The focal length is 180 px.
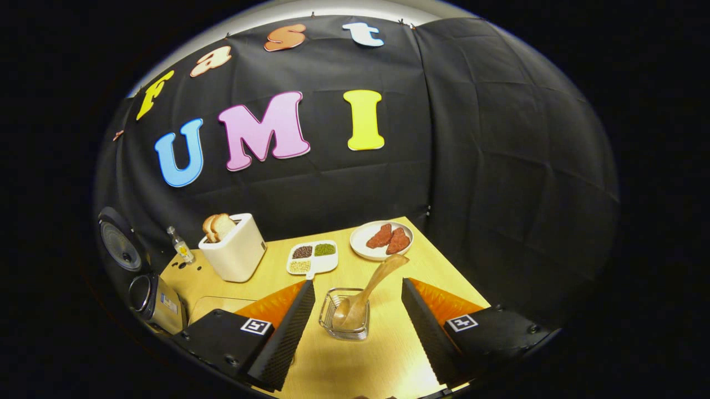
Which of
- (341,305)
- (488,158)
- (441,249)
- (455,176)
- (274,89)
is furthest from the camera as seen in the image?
(441,249)

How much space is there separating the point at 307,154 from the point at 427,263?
604 millimetres

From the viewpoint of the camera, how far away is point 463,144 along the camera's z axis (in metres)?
0.683

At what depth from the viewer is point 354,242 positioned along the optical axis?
0.553m

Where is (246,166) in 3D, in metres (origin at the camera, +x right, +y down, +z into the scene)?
(-0.431, -0.167, 0.594)

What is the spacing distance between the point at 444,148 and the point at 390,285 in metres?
0.767

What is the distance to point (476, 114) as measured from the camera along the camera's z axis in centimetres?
56.9

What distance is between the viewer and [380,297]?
13.48 inches

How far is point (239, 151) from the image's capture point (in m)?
0.565

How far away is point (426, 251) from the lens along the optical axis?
476 mm

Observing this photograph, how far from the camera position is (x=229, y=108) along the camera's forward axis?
48.5cm

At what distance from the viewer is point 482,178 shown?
64.6cm

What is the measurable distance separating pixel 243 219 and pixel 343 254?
0.343 meters

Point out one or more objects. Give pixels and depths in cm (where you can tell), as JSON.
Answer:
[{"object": "spoon", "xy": [366, 293], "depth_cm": 24.1}, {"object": "small bottle", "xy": [179, 245]}, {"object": "holder", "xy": [357, 336], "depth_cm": 22.3}, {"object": "toaster", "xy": [233, 252], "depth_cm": 37.9}, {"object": "divided dish", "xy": [312, 258], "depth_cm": 49.5}, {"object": "plate", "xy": [360, 241], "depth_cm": 56.3}]

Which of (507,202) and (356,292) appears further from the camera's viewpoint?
(507,202)

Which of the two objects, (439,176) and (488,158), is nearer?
(488,158)

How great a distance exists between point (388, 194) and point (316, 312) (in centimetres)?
65.3

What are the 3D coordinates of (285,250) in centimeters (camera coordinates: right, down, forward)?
(-24.2, 18.2, 56.5)
